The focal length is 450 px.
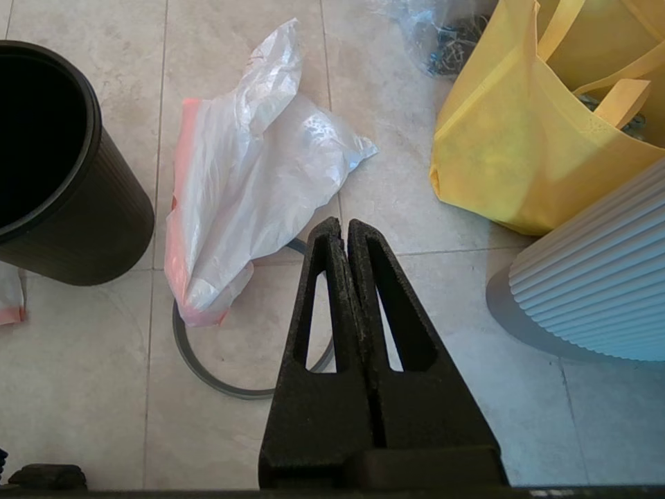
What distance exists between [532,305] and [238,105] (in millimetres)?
460

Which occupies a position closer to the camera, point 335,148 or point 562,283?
point 562,283

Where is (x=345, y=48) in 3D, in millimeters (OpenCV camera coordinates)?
(22, -369, 813)

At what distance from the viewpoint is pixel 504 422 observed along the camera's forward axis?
0.644 metres

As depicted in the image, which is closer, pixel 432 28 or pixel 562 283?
pixel 562 283

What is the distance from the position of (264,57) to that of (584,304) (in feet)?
1.836

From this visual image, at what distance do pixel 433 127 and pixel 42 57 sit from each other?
584 mm

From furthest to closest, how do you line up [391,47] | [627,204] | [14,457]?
[391,47] → [14,457] → [627,204]

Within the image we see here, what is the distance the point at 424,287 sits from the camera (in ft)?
2.275

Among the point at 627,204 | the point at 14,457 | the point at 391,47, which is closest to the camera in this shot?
the point at 627,204

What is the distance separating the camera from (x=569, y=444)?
0.642m

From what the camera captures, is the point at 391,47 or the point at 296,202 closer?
the point at 296,202

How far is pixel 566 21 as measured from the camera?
0.484 meters

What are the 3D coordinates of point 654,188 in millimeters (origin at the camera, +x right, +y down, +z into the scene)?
(261, -49, 369)

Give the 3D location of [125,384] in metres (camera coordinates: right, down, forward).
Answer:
(-0.301, 0.197, 0.626)

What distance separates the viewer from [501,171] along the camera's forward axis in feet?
2.015

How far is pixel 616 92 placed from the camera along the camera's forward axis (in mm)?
436

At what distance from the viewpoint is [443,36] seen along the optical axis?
2.514ft

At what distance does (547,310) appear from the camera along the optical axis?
0.558 m

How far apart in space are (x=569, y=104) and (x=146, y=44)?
2.340 ft

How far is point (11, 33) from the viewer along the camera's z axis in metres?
0.787

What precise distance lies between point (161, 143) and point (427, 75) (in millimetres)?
485

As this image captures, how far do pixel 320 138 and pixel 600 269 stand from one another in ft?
1.380
